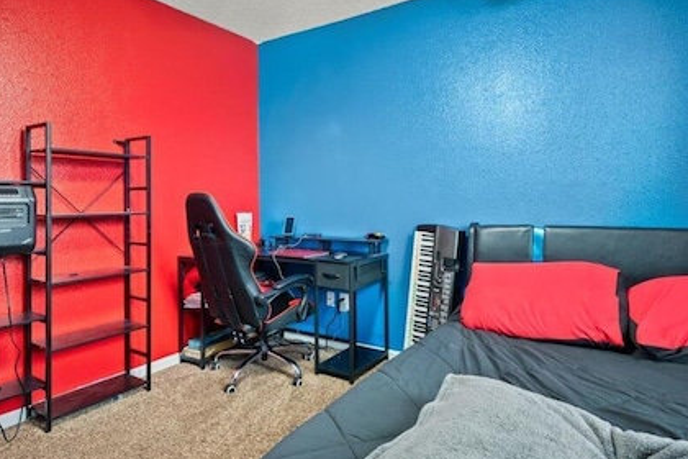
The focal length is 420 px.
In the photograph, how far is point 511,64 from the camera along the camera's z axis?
8.65 feet

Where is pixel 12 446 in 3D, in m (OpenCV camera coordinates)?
(-1.64, 1.06, 2.18)

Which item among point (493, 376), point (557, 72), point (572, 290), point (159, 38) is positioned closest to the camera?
point (493, 376)

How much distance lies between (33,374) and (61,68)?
1.79m

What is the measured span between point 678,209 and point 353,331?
199 centimetres

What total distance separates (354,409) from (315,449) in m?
0.22

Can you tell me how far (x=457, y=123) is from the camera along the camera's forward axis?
9.37 ft

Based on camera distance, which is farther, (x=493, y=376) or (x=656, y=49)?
(x=656, y=49)

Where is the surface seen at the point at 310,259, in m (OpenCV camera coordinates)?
(-0.23, 0.20, 2.96)

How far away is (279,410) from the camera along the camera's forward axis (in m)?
2.47

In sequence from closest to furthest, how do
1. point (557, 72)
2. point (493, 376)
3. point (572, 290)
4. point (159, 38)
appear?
point (493, 376) → point (572, 290) → point (557, 72) → point (159, 38)

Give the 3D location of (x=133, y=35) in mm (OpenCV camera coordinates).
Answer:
(-1435, -1332, 2811)

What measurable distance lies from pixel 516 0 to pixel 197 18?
2.34 metres

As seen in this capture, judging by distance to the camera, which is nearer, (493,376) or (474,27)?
(493,376)

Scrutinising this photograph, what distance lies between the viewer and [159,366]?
122 inches

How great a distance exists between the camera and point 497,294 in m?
2.15

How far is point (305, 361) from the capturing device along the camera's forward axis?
3222 mm

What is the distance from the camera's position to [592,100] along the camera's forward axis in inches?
94.9

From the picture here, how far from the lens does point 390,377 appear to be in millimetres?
1470

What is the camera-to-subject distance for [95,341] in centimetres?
268

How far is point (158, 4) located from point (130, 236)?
1.67 m

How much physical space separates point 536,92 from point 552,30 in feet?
1.24

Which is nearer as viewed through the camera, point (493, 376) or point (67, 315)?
point (493, 376)
